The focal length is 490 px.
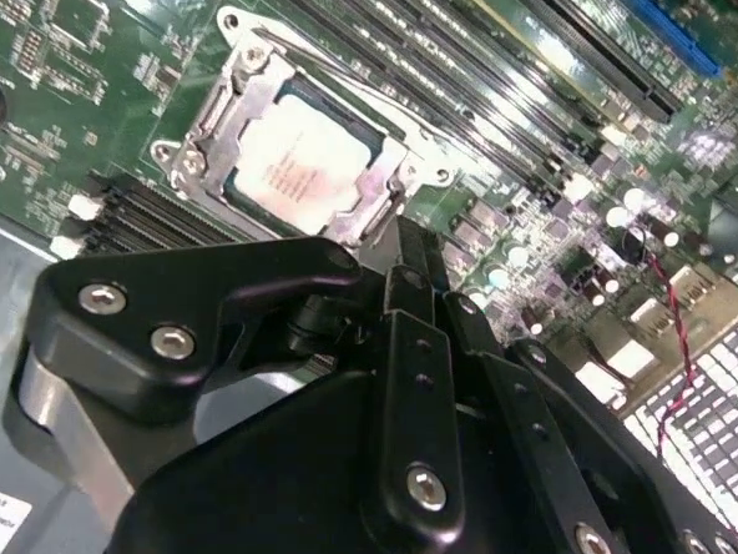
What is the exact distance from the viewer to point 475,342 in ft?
0.361

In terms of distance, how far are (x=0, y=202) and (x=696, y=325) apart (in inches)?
11.43

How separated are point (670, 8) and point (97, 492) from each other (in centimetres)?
20.2

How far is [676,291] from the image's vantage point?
0.662 ft

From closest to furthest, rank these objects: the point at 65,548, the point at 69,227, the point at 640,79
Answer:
the point at 65,548 → the point at 640,79 → the point at 69,227

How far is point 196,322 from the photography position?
0.075 meters

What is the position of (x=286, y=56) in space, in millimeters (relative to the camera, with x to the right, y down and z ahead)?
(-30, -79, 175)

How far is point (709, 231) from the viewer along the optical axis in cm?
20.3

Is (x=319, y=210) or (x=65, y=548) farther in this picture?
(x=319, y=210)

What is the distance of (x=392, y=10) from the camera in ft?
0.554

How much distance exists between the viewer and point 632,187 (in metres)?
0.191

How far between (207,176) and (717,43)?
19.0 cm

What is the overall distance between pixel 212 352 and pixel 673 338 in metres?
0.199

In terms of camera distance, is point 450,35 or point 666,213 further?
point 666,213

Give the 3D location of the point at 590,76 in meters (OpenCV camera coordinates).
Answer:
(0.081, -0.073, 0.178)

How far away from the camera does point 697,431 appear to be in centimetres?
17.5

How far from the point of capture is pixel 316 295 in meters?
0.105

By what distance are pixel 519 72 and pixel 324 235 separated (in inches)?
3.76

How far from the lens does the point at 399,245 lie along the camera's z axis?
0.461 feet

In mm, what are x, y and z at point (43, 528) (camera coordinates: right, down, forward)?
(-89, 68, 134)

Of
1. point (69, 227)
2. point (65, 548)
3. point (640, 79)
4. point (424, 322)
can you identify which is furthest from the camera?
point (69, 227)

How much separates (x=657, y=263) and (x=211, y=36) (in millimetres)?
189

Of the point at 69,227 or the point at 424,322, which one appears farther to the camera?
the point at 69,227
